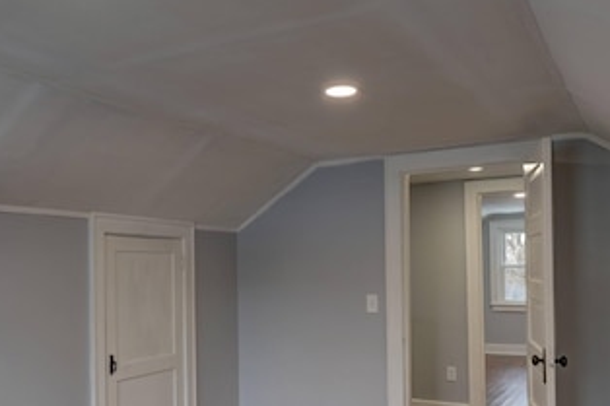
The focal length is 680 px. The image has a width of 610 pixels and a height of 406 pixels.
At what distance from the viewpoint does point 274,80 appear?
106 inches

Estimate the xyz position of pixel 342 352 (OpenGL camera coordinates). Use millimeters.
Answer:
(250, -1017, -4552)

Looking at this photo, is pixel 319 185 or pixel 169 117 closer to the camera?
pixel 169 117

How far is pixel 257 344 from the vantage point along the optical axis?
15.9 ft

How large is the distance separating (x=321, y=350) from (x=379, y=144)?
1487mm

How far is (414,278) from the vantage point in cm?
639

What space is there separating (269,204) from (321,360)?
115 cm

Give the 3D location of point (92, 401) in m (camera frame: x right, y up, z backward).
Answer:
(-1.17, -1.09, -3.57)

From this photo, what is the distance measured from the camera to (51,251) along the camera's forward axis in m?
3.40

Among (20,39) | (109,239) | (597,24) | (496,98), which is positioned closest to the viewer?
(597,24)

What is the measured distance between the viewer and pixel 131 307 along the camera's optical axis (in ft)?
12.9

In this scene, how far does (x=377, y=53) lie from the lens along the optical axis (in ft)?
7.86

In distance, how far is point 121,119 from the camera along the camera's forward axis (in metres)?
3.06

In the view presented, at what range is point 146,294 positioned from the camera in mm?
4064

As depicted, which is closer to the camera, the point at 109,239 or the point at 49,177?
the point at 49,177

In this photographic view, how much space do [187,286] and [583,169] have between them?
2474 mm

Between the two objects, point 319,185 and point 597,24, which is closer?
point 597,24

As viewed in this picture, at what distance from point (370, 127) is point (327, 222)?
1.20m

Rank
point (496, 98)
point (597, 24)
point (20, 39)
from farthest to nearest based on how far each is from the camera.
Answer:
1. point (496, 98)
2. point (20, 39)
3. point (597, 24)

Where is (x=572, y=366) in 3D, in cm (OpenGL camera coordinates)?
(151, -94, -391)

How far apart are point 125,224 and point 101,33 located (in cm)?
194

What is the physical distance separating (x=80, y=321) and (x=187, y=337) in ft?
3.14

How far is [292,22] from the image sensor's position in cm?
207
